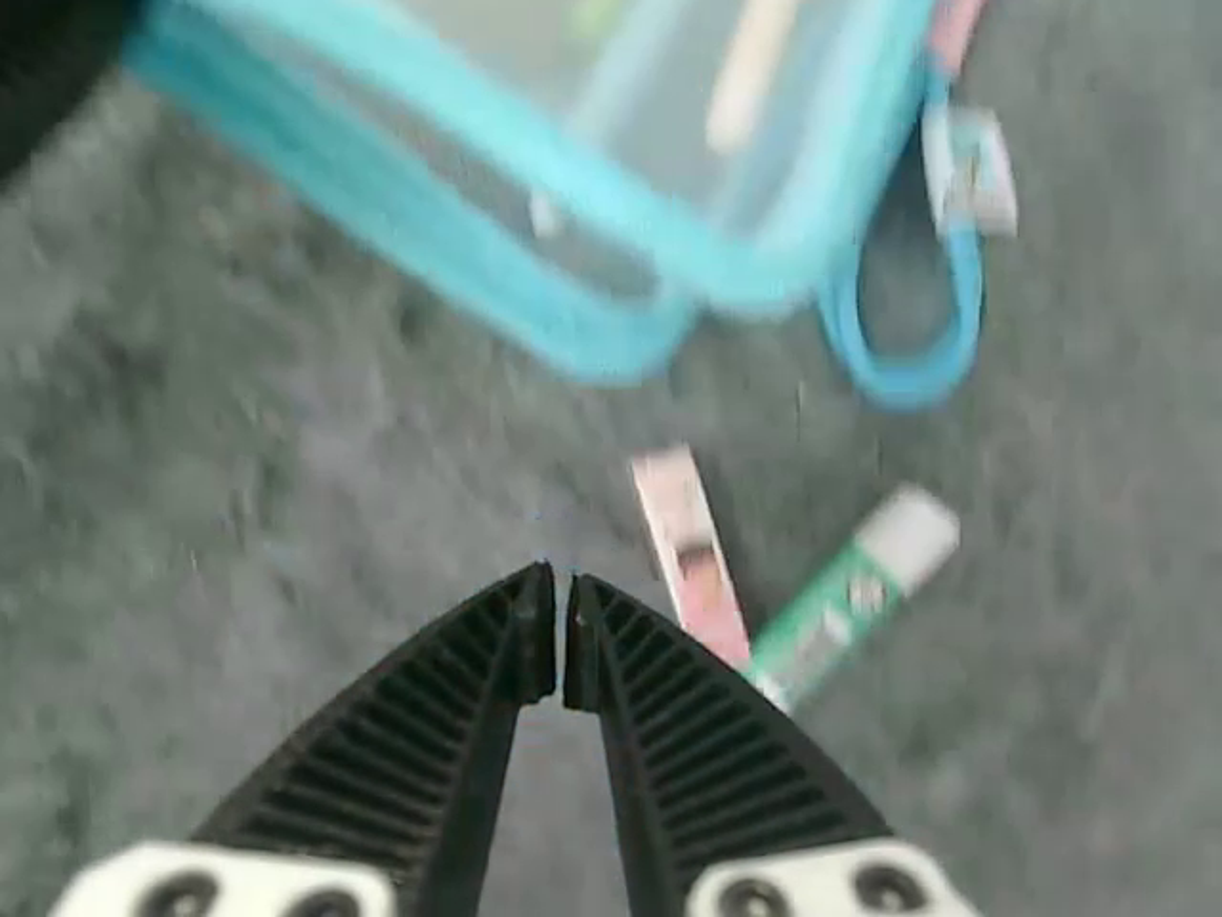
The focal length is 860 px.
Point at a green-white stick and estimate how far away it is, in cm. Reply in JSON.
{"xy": [841, 583], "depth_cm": 22.3}
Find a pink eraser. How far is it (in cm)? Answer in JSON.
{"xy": [682, 554], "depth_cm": 21.7}
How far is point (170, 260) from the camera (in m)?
0.207
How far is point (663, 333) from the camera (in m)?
0.178
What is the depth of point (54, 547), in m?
0.211
